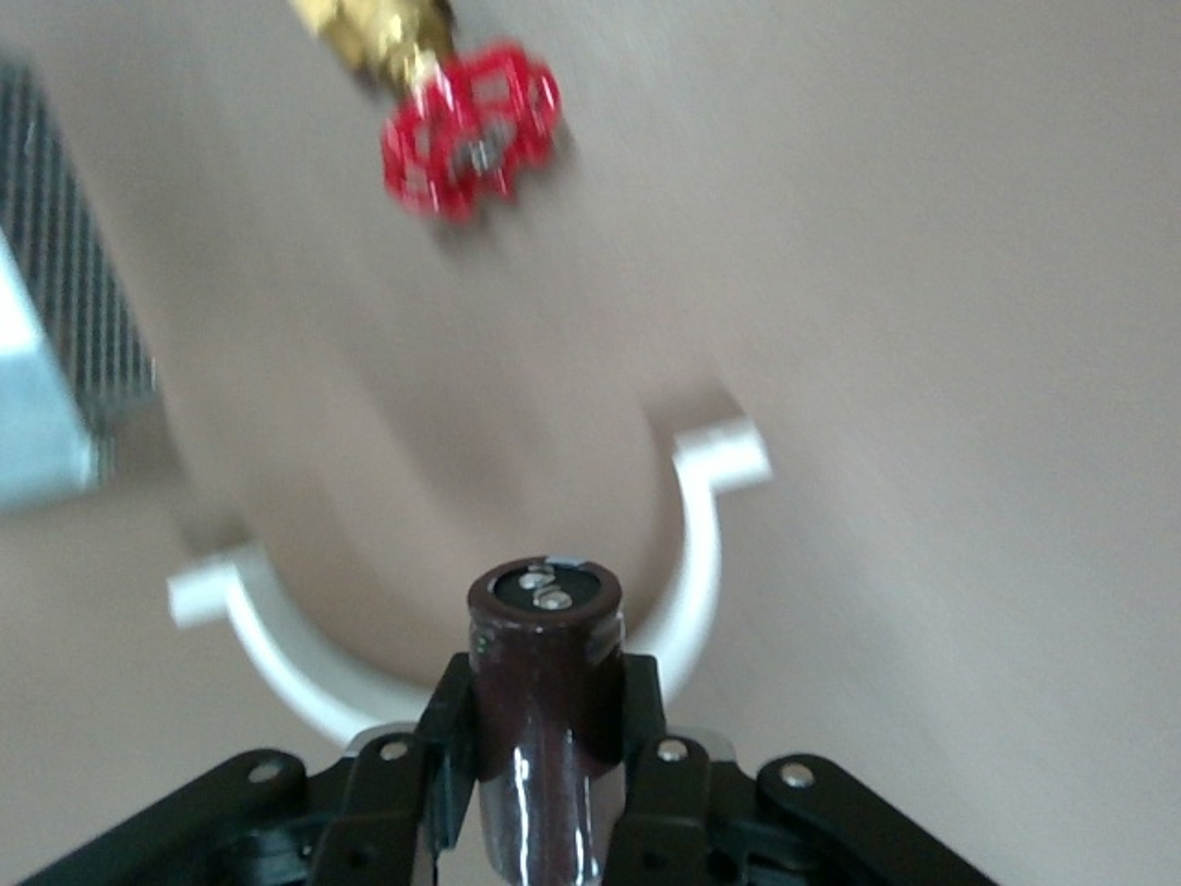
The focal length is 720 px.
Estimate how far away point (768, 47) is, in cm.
20.1
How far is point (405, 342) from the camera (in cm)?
23.1
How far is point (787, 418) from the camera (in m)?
0.230
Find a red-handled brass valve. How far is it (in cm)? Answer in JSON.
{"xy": [477, 115], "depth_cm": 17.3}
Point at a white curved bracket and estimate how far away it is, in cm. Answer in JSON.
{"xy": [334, 691], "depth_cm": 24.9}
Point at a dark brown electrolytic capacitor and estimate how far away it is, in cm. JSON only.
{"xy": [547, 622], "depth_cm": 12.6}
